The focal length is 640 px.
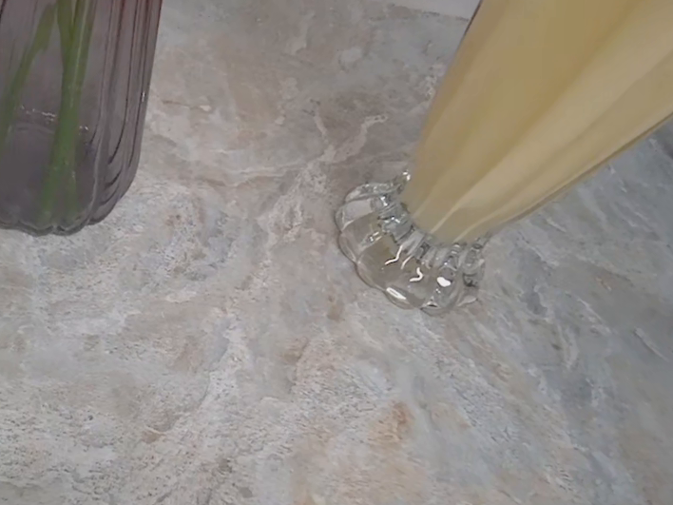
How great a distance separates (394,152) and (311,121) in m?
0.062

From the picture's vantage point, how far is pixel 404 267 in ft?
1.256

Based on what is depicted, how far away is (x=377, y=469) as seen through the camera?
0.998 ft

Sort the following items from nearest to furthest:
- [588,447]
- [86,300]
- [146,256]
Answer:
[86,300] < [146,256] < [588,447]

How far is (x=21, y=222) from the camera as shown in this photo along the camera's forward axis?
0.279 m

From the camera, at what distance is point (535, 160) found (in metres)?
0.329

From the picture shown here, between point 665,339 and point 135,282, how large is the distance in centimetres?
34.1

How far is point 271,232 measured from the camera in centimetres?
36.9

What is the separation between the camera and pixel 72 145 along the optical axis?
0.863ft

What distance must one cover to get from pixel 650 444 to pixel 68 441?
31.6 centimetres

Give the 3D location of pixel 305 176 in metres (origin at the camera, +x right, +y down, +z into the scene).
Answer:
(-0.023, -0.043, 0.418)

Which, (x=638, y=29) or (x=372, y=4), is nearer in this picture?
(x=638, y=29)

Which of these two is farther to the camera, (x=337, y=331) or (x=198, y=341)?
(x=337, y=331)

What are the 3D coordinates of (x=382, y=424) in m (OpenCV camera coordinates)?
(0.019, 0.078, 0.322)

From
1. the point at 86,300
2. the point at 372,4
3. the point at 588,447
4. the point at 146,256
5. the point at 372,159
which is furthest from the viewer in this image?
the point at 372,4

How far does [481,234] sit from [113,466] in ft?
0.751

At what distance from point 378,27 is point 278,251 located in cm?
29.0

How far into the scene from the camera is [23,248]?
10.95 inches

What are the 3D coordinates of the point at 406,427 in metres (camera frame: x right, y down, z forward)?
(0.030, 0.080, 0.328)

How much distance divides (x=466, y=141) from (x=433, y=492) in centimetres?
15.5

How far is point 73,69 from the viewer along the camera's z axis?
244 millimetres

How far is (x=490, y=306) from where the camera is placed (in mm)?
417

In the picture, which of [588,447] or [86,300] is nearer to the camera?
[86,300]
